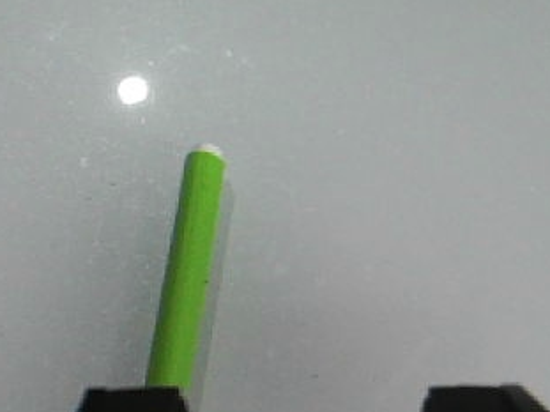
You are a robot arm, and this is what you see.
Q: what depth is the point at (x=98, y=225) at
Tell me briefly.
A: The point at (x=98, y=225) sits 13.7 inches from the camera.
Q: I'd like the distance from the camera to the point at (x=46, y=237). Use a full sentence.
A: The distance between the camera and the point at (x=46, y=237) comes out to 13.6 inches.
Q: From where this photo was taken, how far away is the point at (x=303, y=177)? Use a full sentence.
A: In this image, the depth of the point at (x=303, y=177) is roughly 14.0 inches.
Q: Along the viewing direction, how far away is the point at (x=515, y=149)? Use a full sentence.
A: The distance between the camera and the point at (x=515, y=149) comes out to 14.1 inches.
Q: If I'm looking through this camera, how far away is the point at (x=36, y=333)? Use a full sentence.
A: Judging by eye, the point at (x=36, y=333) is 13.0 inches from the camera.
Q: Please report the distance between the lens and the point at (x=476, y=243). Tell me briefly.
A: The camera depth at the point at (x=476, y=243) is 13.4 inches.
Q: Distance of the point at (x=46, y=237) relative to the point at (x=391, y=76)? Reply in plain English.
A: Straight-line distance, the point at (x=391, y=76) to the point at (x=46, y=237): 6.2 inches.
